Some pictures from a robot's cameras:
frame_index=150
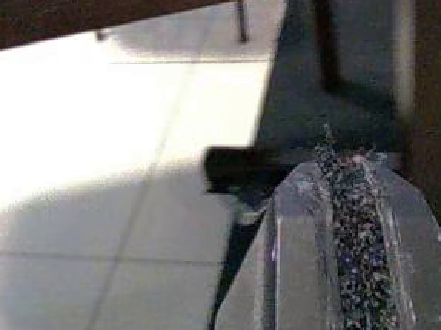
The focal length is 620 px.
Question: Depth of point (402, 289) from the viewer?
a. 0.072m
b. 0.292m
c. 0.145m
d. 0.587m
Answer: a

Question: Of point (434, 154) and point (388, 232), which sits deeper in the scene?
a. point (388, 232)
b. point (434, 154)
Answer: b

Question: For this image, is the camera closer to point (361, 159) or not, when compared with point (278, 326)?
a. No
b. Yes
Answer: a

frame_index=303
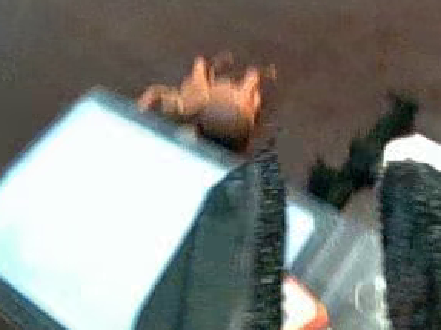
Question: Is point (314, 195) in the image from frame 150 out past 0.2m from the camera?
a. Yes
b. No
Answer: b

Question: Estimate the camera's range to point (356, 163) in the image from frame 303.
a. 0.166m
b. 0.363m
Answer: a

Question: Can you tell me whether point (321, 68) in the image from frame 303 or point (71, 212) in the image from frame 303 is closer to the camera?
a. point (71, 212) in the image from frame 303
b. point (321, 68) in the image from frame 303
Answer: a

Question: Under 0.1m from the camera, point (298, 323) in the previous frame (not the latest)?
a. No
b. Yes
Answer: b

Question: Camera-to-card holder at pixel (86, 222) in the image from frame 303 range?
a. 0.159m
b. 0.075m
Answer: a

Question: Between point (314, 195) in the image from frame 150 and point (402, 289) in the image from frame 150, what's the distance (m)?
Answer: 0.020m

